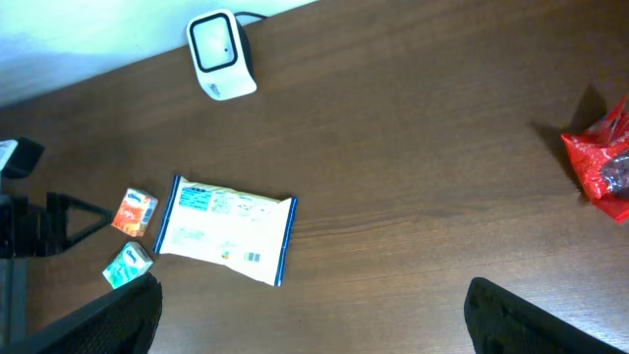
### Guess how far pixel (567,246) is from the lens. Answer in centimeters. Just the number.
42.1

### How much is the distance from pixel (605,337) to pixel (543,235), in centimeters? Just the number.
13.6

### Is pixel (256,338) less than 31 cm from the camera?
no

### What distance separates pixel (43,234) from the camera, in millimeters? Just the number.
329

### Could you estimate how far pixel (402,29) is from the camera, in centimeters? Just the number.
53.0

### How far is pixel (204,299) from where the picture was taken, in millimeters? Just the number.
532

